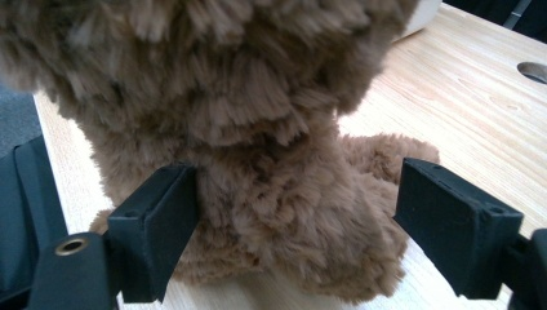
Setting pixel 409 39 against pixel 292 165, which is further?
pixel 409 39

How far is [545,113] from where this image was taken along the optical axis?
0.295 m

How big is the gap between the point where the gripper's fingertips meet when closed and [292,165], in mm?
23

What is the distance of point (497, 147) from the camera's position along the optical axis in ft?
0.856

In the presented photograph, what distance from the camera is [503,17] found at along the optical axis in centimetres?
172.1

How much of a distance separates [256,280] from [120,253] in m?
0.134

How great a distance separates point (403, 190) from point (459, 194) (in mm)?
23

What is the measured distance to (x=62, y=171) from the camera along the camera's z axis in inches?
9.16

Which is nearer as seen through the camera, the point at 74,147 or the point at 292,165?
the point at 292,165

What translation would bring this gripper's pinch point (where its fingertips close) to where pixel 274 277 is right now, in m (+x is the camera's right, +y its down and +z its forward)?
(-0.008, 0.073, 0.069)

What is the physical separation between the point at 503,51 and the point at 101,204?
1.646 feet

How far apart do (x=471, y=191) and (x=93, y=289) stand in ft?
0.287

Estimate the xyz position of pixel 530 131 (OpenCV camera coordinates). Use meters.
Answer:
(0.257, -0.023, 0.277)

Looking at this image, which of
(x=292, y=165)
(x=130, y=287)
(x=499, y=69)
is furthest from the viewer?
(x=499, y=69)

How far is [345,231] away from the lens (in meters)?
0.096

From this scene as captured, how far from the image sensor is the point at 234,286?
6.98 inches

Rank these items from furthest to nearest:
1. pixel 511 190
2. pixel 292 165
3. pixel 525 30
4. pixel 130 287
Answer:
pixel 525 30, pixel 511 190, pixel 292 165, pixel 130 287

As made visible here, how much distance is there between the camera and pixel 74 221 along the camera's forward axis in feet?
0.670

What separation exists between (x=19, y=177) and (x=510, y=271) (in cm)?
41.4

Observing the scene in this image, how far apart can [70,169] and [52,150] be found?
0.108 ft

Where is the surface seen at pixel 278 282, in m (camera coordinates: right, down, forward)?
(0.003, 0.082, 0.179)

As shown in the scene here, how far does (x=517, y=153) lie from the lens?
0.845ft

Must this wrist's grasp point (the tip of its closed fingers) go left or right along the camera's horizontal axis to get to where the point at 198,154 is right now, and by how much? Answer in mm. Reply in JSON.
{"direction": "left", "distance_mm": 32}

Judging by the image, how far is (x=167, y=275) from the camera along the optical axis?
7.2cm

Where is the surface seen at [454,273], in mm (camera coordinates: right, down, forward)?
(47, 31, 72)

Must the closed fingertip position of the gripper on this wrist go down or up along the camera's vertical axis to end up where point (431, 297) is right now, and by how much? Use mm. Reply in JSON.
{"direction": "down", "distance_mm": 84}
